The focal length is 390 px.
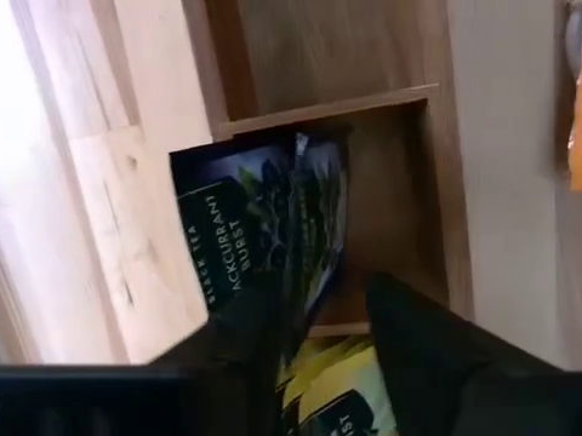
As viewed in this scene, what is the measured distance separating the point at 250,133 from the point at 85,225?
0.13m

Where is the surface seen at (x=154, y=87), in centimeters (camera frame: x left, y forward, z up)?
(6.4, 18.4, 6.1)

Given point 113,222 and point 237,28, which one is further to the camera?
point 113,222

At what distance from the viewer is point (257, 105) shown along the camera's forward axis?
165 millimetres

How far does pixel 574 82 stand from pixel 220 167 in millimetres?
140

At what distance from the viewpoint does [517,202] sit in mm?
163

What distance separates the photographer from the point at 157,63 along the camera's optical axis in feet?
0.59

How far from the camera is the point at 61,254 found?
0.718 feet

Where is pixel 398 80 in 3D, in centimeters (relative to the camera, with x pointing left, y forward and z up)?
(-4.4, 15.9, 5.6)

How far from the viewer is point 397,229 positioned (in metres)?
0.17

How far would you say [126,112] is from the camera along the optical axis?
0.19 m

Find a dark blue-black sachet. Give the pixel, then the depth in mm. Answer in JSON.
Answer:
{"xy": [258, 230], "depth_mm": 117}

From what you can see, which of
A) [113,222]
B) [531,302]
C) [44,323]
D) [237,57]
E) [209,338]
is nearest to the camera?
[209,338]

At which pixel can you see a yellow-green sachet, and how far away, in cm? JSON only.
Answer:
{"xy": [324, 394], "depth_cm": 12.7}

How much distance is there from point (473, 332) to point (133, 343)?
203 millimetres

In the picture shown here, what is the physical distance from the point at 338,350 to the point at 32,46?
0.658 feet

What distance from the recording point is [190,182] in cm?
10.5

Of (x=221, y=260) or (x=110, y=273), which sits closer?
(x=221, y=260)

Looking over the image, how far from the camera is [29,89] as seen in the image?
0.20m
